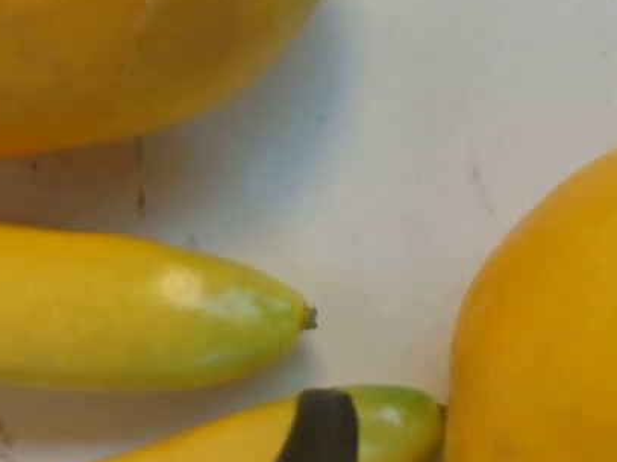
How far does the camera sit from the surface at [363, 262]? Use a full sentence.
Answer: Along the camera's viewing axis, the surface at [363, 262] is 20.1 centimetres out.
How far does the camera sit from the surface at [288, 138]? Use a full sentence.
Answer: Along the camera's viewing axis, the surface at [288, 138] is 20.5 centimetres out.
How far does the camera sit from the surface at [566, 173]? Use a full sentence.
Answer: Along the camera's viewing axis, the surface at [566, 173] is 18.8 centimetres out.
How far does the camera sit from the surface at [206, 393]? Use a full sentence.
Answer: Along the camera's viewing axis, the surface at [206, 393] is 21.3 centimetres out.
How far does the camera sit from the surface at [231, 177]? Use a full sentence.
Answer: Along the camera's viewing axis, the surface at [231, 177] is 21.0 centimetres out.
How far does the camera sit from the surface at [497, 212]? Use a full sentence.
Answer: Along the camera's viewing axis, the surface at [497, 212] is 19.2 centimetres out.
